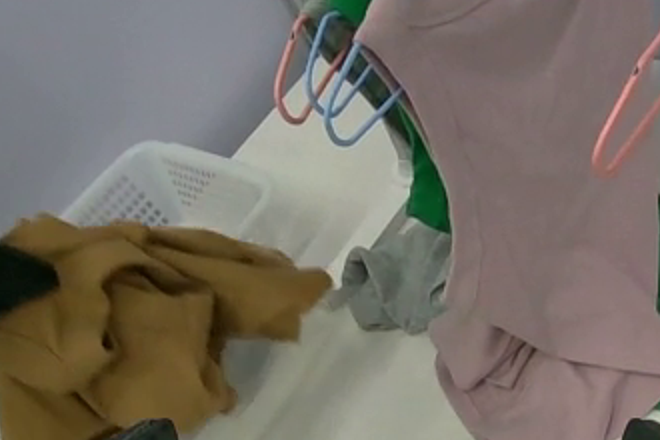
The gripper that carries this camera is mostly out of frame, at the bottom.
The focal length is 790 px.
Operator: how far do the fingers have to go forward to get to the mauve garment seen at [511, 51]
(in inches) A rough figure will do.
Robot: Approx. 15 inches.
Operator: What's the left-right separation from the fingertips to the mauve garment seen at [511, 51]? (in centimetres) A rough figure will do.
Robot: Right by 7 centimetres.
